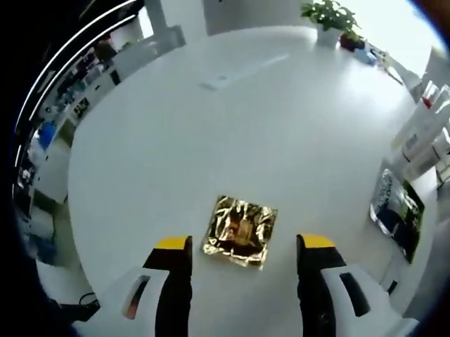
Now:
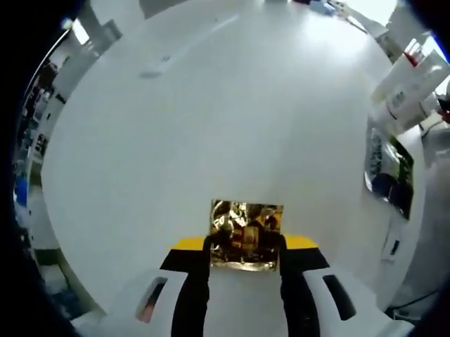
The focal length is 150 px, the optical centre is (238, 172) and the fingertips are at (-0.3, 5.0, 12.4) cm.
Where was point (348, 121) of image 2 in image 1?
[363, 159]
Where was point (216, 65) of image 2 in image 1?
[263, 94]
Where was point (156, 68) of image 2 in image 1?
[213, 83]
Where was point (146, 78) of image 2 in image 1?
[201, 89]
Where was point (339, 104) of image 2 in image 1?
[359, 145]
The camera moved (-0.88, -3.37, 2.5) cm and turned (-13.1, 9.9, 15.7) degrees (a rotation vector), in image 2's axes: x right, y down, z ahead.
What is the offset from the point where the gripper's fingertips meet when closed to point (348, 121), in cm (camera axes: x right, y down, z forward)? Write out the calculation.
In image 1: (363, 159)
Lens distortion: too large to triangulate
Depth ~ 14.5 cm
Right of the camera ~ 14.0 cm
Down from the camera ~ -6.6 cm
From the fingertips = (right, down, depth) - fingertips = (14.0, -6.6, 14.5) - (-0.3, 5.0, 12.4) = (14.3, -11.6, 2.1) cm
Between the fingers? no
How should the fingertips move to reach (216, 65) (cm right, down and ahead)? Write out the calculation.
In image 1: (263, 94)
Lens distortion: too large to triangulate
Depth ~ 16.7 cm
Right of the camera ~ -3.2 cm
Down from the camera ~ -14.9 cm
From the fingertips = (right, down, depth) - fingertips = (-3.2, -14.9, 16.7) - (-0.3, 5.0, 12.4) = (-2.9, -19.9, 4.3) cm
Between the fingers? no
